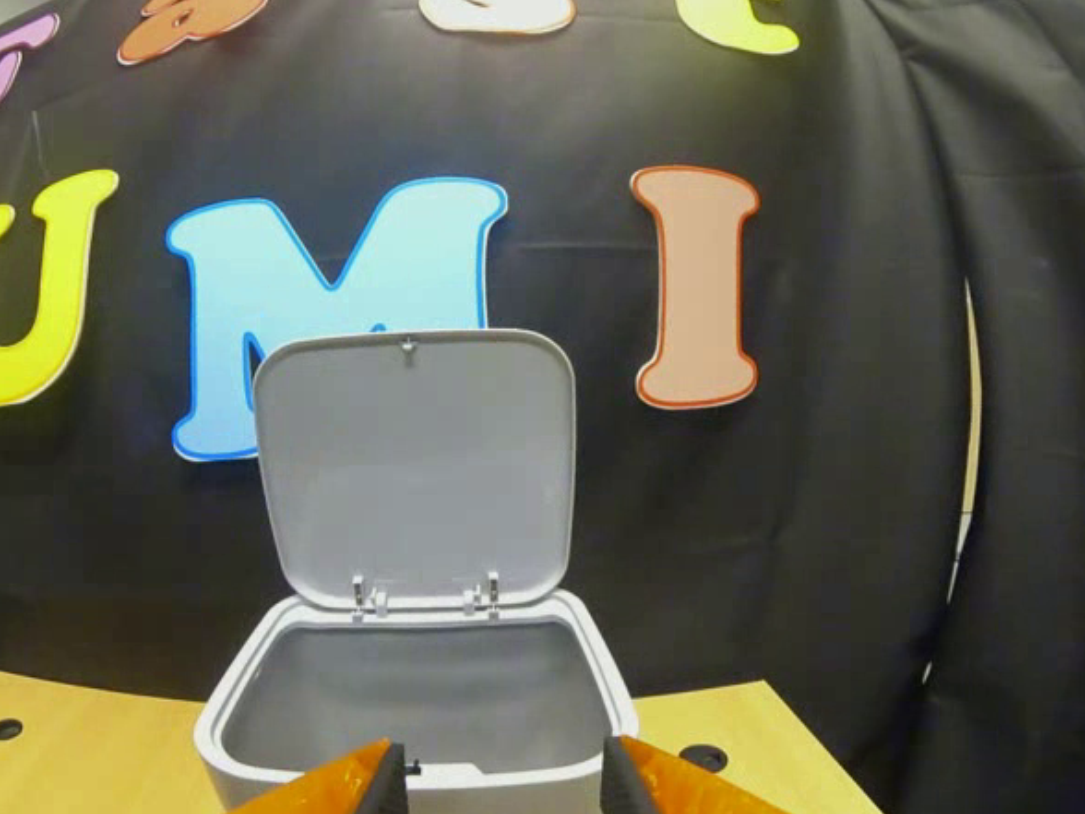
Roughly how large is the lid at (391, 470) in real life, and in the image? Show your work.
True span ~ 19.4 cm
Endpoints: (262, 475), (573, 463)
Span in pixels = sqrt((573 - 262)**2 + (475 - 463)**2) = 311 px
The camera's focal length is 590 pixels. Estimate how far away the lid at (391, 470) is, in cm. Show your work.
Depth = focal length * true span / span in pixels = 590 * 19.4 / 311 = 36.8 cm
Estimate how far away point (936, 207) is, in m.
0.478
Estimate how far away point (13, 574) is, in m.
0.567
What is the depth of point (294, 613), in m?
0.380
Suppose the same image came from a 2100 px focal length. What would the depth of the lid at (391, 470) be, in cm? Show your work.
Depth = focal length * true span / span in pixels = 2100 * 19.4 / 311 = 131.0 cm
